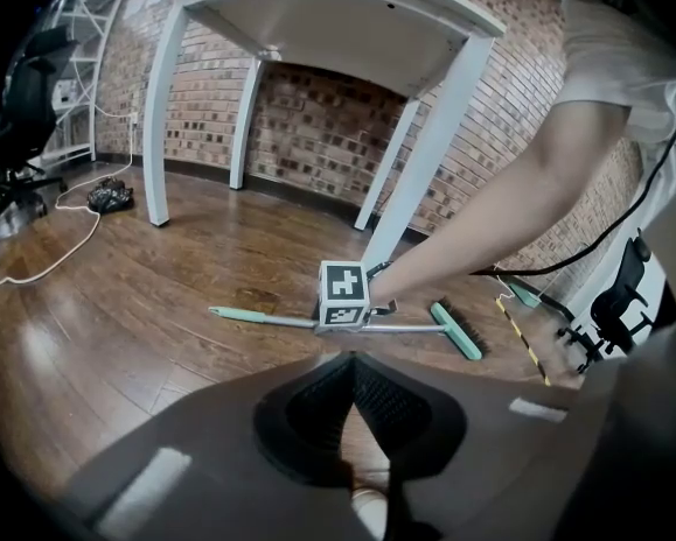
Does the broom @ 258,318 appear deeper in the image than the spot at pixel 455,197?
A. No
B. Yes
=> A.
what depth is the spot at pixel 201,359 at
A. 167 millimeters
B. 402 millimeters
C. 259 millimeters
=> C.
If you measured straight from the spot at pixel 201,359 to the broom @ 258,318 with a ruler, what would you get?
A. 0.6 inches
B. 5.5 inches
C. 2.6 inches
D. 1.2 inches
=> B.
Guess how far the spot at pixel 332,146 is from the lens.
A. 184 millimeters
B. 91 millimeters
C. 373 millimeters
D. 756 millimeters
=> D.
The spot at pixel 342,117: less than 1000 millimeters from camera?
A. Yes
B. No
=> A.
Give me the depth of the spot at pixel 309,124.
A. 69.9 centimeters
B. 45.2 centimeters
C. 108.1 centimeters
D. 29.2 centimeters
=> A.
